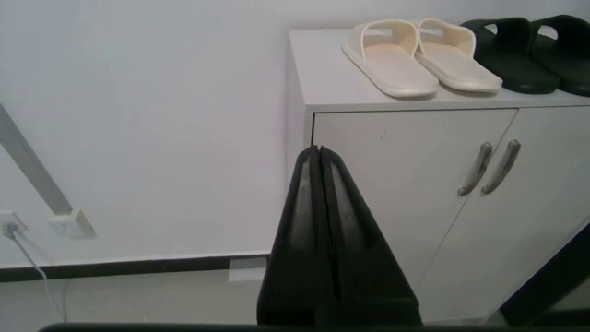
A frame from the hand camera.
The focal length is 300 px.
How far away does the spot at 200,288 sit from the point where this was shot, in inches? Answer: 32.9 in.
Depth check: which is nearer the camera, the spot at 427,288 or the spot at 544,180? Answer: The spot at 544,180.
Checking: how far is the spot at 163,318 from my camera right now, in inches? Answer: 30.4 in.
